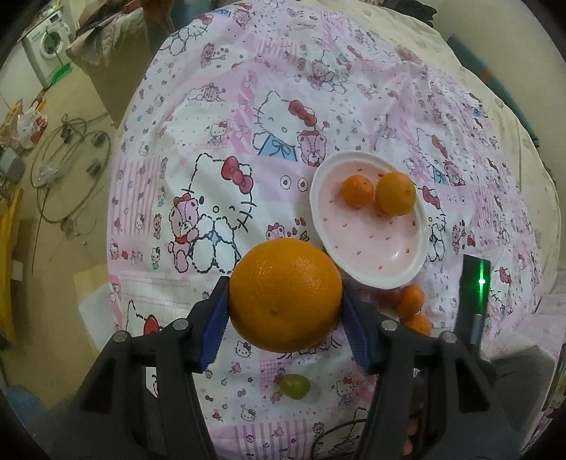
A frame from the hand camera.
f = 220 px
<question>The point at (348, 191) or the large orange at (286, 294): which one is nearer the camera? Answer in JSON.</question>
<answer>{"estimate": "large orange at (286, 294)"}</answer>
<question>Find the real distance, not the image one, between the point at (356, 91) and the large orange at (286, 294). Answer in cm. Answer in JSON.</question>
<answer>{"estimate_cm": 42.4}</answer>
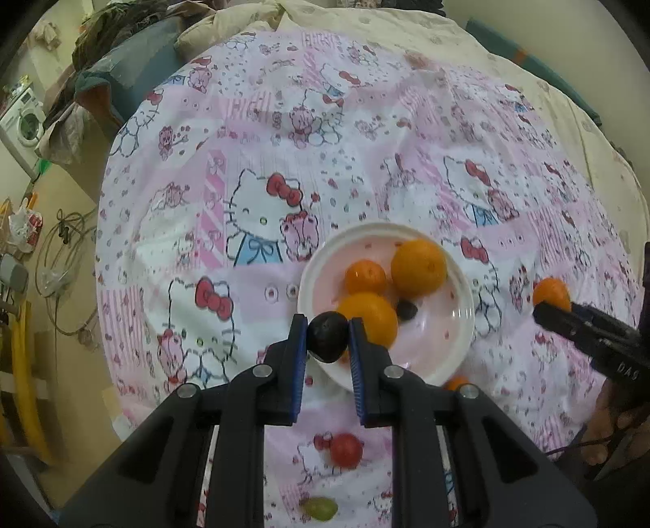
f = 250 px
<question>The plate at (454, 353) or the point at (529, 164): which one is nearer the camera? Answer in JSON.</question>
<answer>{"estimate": "plate at (454, 353)"}</answer>
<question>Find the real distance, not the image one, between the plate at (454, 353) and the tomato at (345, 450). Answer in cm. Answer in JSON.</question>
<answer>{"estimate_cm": 15.1}</answer>
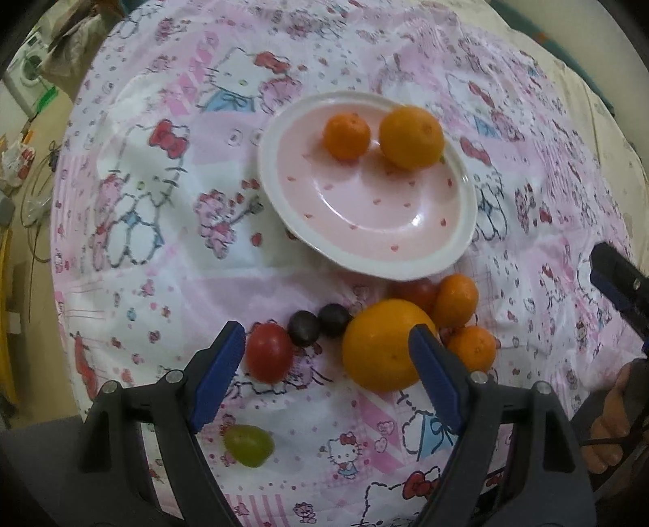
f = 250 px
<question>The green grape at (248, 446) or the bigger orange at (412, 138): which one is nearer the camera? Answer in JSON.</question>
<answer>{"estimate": "green grape"}</answer>
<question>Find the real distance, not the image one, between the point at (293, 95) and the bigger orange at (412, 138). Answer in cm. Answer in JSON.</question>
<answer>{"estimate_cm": 12.8}</answer>
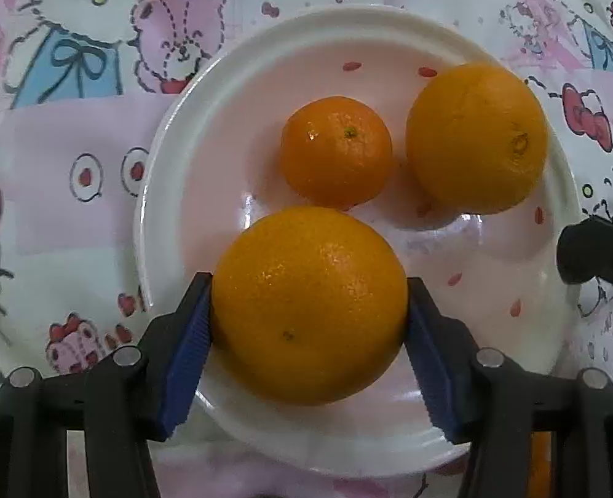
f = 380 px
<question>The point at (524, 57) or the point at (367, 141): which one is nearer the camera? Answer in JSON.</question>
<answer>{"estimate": "point at (367, 141)"}</answer>
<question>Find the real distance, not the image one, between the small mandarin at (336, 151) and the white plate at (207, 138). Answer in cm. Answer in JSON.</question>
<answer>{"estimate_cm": 4.9}</answer>
